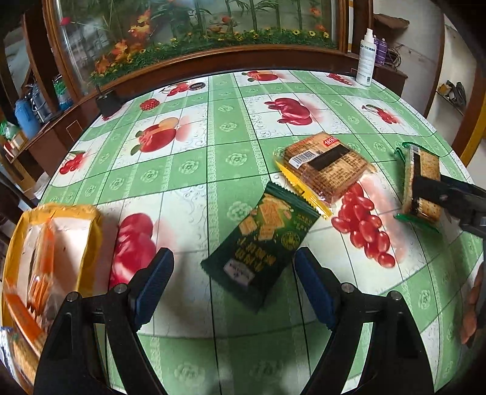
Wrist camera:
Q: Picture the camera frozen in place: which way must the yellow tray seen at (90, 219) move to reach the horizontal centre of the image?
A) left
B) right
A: B)
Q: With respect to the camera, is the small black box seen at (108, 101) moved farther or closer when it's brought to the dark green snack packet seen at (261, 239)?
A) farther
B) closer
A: B)
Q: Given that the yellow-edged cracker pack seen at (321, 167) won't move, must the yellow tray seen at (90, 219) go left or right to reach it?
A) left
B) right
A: B)
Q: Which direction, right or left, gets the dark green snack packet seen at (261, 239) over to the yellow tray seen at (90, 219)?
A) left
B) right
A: A)
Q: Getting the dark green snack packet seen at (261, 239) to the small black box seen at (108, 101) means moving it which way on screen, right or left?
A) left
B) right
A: A)
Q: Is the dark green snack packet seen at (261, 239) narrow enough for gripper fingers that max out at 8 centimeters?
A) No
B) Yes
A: B)
